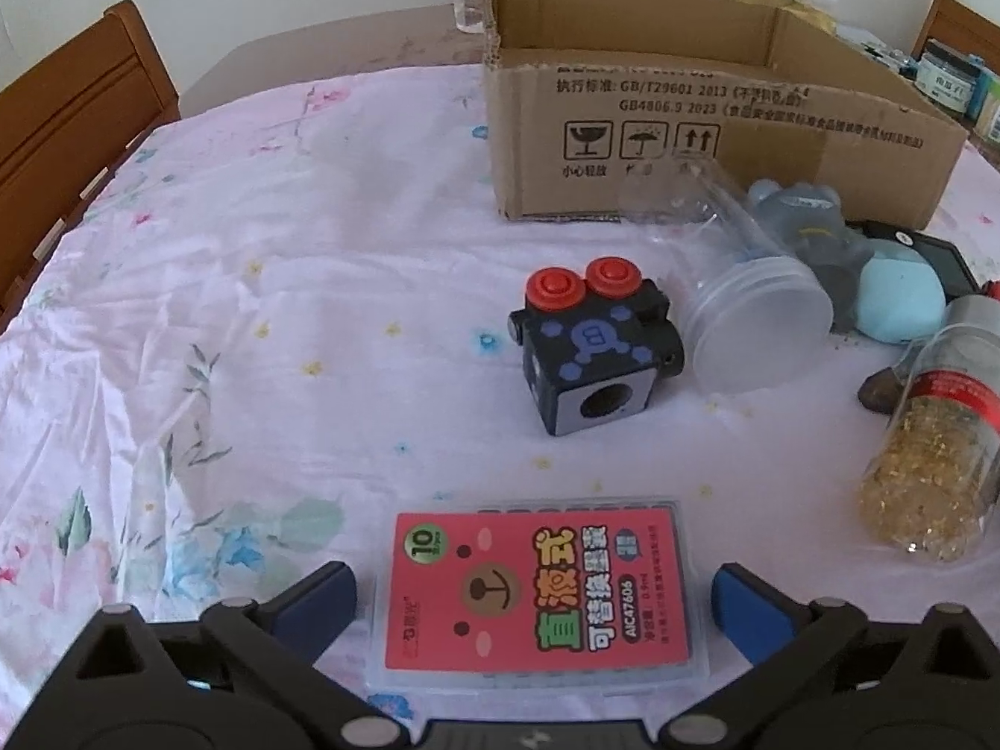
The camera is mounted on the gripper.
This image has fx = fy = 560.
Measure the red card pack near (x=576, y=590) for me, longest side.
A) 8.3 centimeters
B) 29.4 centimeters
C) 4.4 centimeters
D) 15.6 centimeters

A) 8.3 centimeters

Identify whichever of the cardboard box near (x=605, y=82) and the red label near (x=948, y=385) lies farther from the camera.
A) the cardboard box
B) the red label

A) the cardboard box

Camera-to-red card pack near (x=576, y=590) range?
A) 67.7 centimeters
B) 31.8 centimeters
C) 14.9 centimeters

C) 14.9 centimeters

